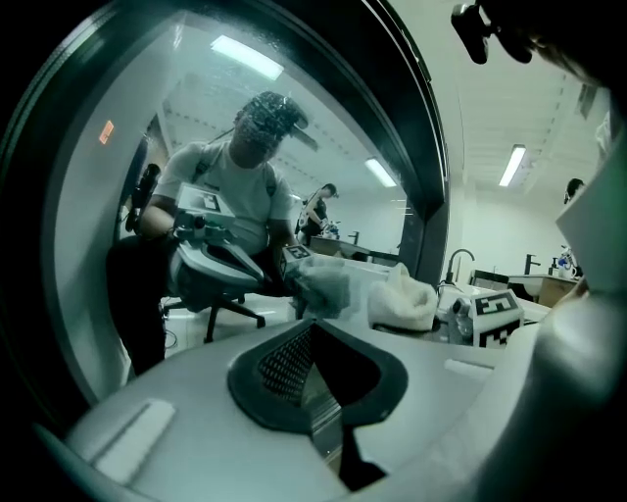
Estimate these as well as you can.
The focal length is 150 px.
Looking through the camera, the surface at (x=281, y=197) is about 0.492 meters away.
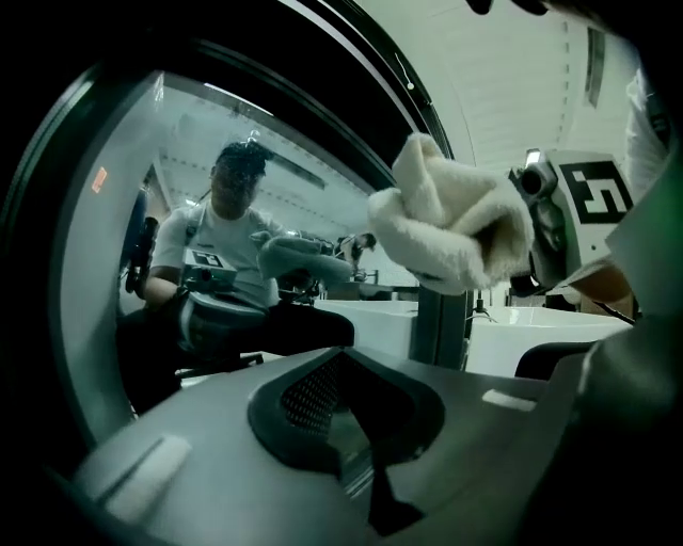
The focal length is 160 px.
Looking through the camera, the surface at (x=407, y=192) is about 0.074 meters away.
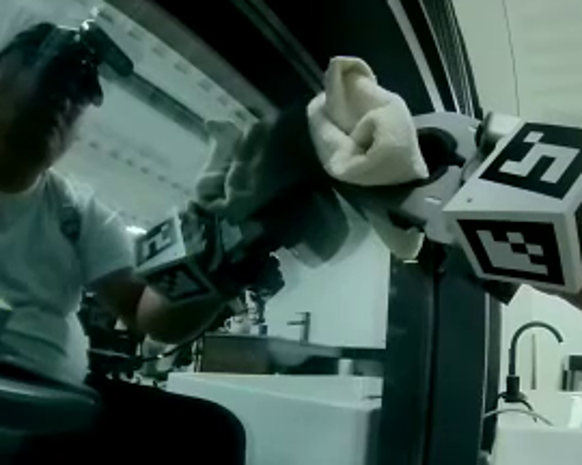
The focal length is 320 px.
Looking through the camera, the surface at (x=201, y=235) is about 0.292 meters away.
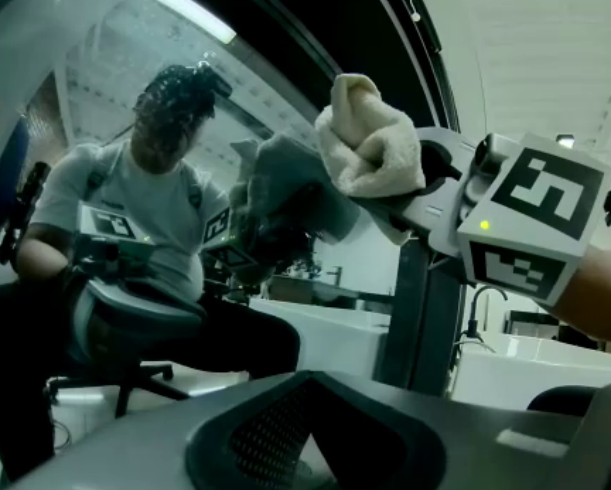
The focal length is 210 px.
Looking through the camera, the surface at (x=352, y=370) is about 0.578 meters away.
